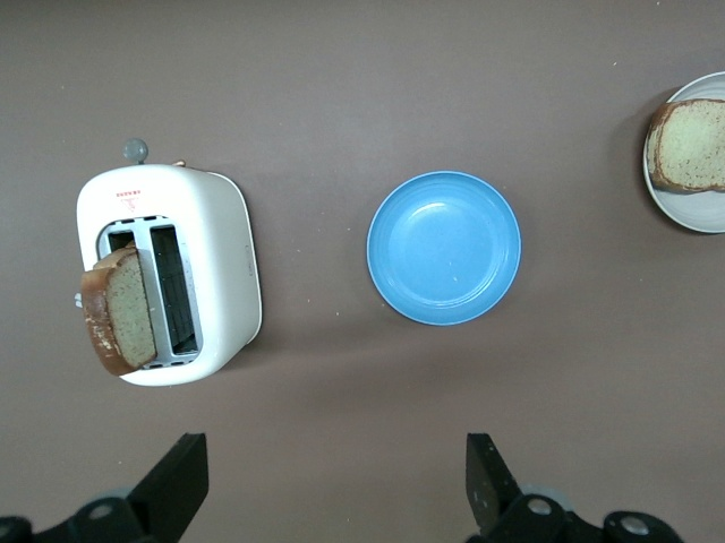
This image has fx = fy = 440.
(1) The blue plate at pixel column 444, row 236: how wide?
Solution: about 199 millimeters
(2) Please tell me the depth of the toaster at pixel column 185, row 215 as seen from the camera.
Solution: about 422 millimeters
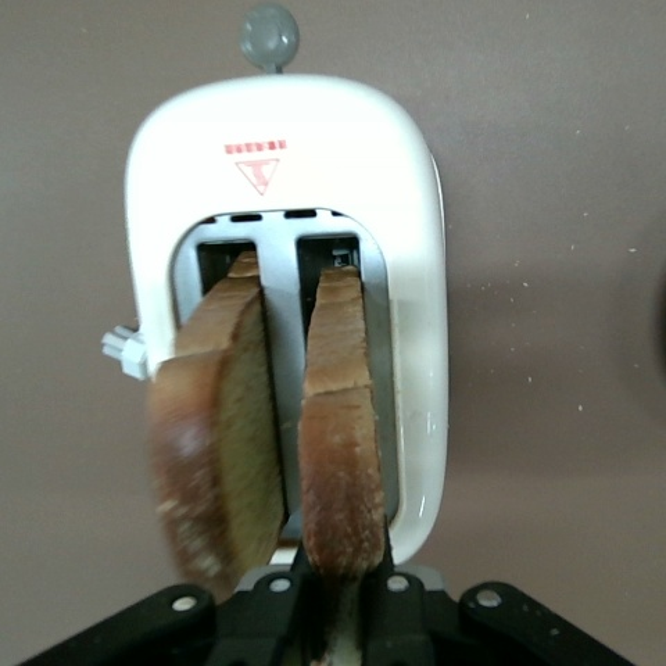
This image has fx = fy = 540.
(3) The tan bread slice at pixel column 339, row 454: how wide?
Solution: about 17 millimeters
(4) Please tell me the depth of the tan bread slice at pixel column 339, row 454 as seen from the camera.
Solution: about 121 millimeters
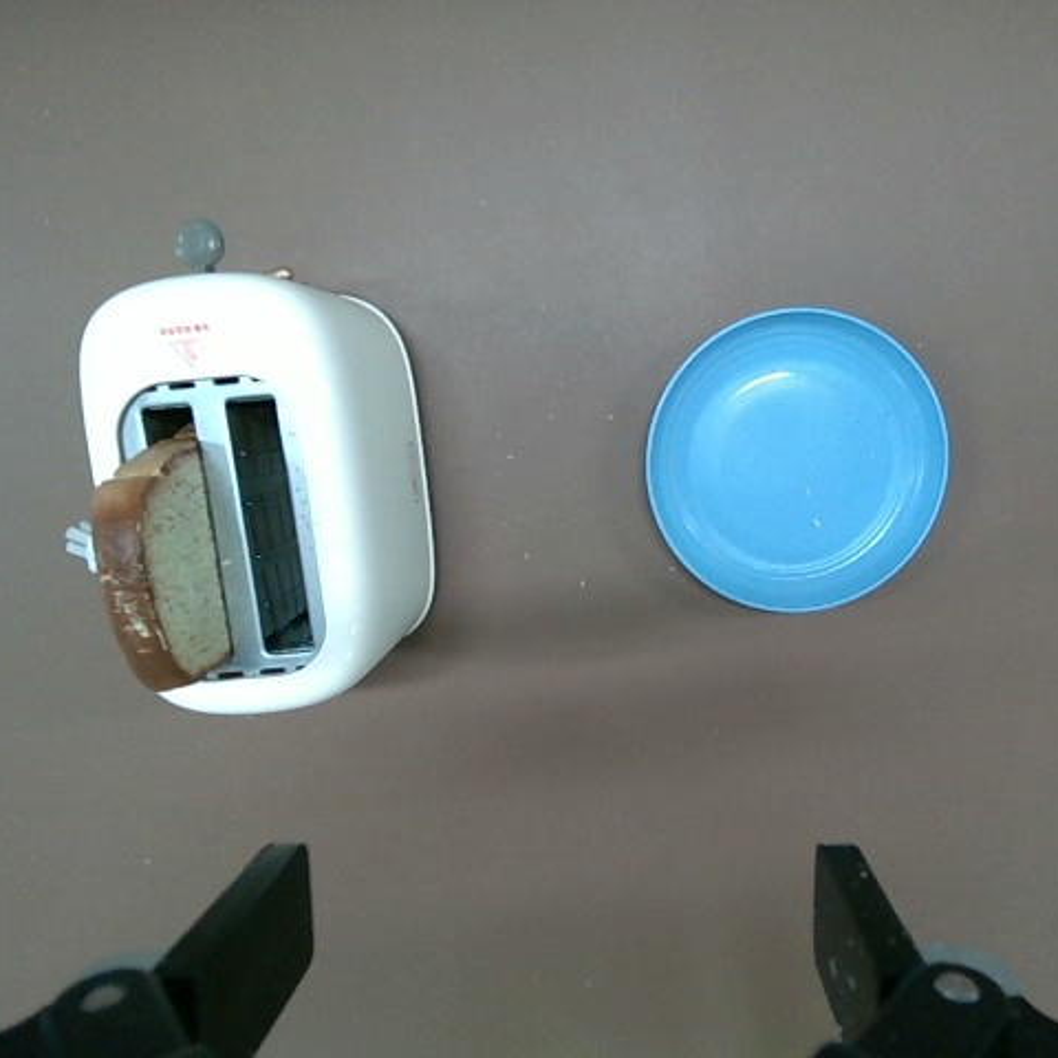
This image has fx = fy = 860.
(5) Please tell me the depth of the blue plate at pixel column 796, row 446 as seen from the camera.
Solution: about 574 millimeters
